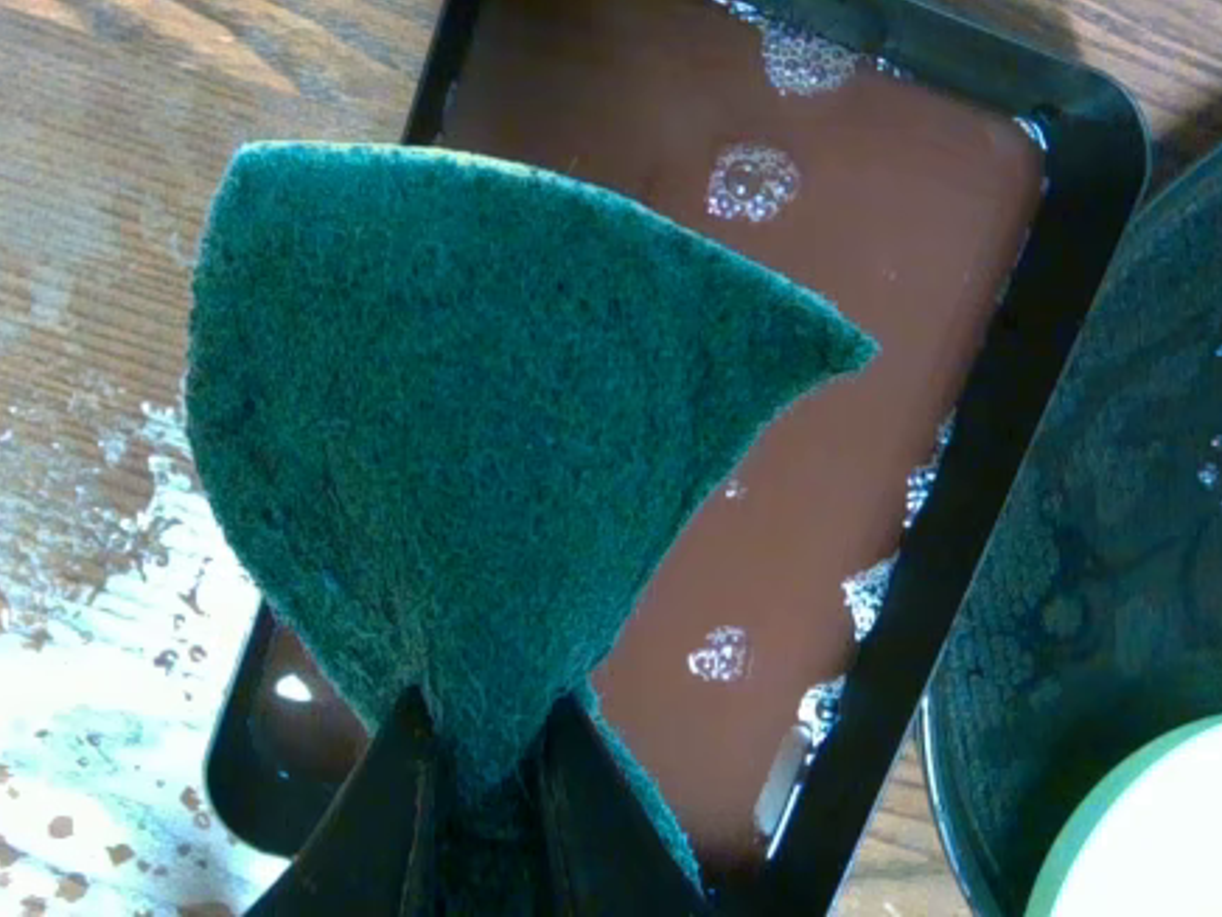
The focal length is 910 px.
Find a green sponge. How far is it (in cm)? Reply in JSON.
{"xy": [500, 365], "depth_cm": 8.9}
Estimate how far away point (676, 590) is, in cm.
28.3
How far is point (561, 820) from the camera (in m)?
0.066
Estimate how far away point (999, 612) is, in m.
0.295
